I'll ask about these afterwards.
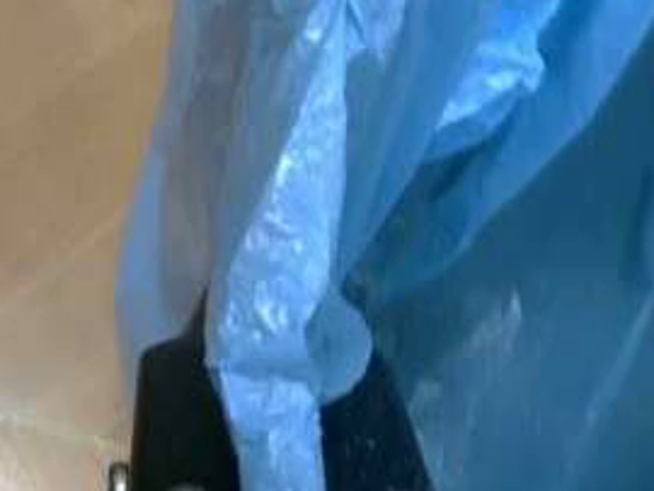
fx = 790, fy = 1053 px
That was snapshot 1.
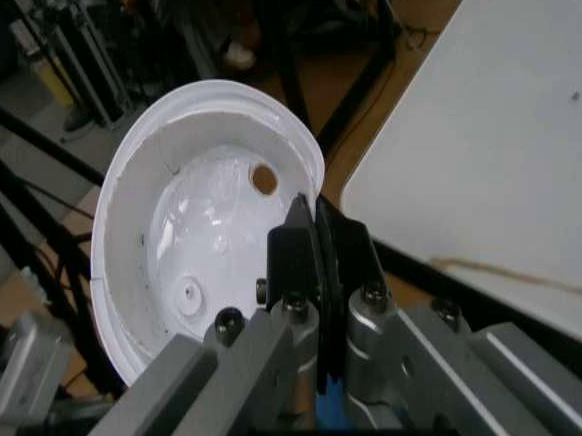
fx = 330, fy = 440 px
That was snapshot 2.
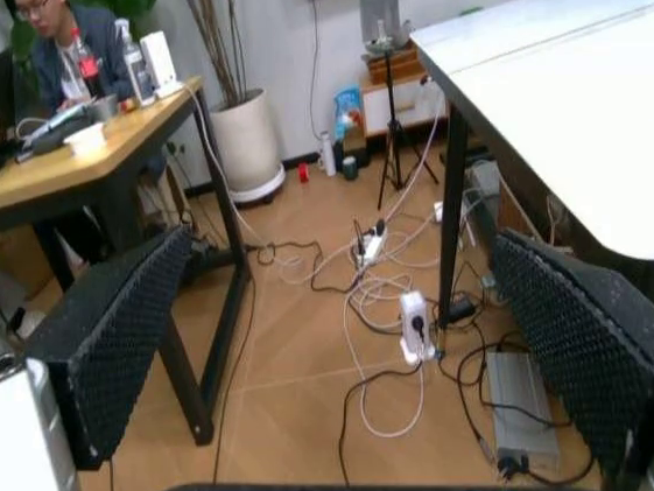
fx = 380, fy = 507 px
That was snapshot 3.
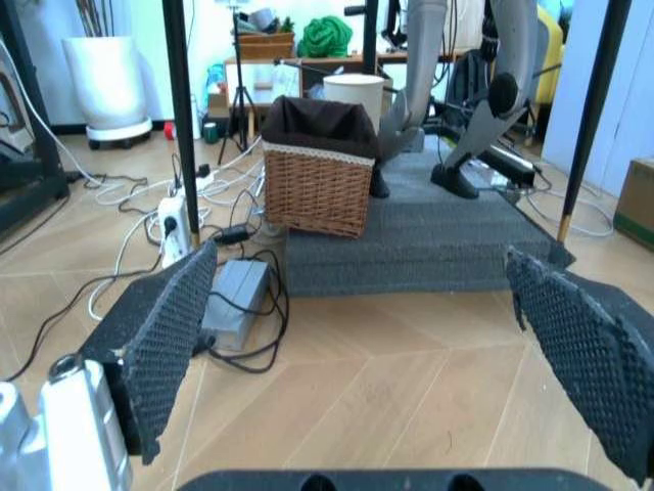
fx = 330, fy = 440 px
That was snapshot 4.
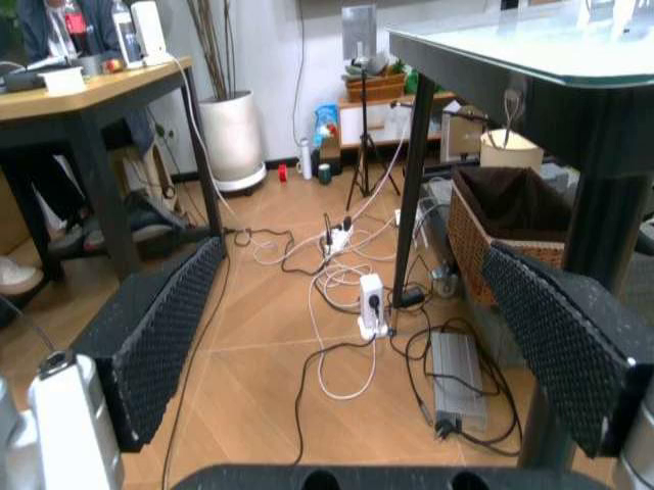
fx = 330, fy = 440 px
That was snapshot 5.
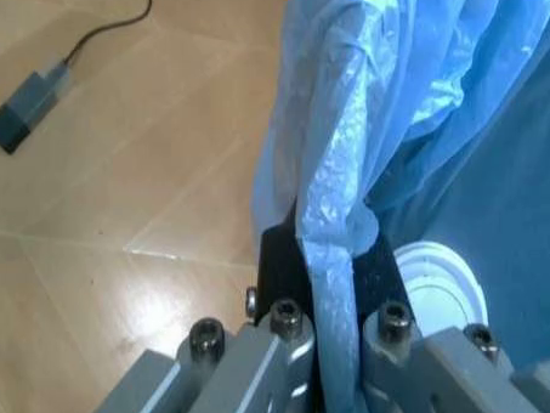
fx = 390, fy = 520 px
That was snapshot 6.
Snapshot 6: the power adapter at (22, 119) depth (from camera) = 772 mm
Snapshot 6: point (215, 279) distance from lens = 779 mm
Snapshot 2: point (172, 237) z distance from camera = 165 mm
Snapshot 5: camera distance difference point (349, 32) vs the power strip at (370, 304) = 666 mm
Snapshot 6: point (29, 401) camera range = 683 mm
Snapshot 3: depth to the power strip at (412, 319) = 1177 mm
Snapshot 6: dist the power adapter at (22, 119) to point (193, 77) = 337 mm
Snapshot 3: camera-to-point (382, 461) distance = 1026 mm
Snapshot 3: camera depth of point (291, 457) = 1087 mm
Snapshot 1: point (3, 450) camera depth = 722 mm
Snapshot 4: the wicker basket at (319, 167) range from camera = 881 mm
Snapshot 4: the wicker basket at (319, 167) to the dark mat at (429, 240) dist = 351 mm
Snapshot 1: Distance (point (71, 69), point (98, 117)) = 53 mm
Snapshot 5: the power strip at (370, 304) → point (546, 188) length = 682 mm
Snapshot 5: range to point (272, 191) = 2280 mm
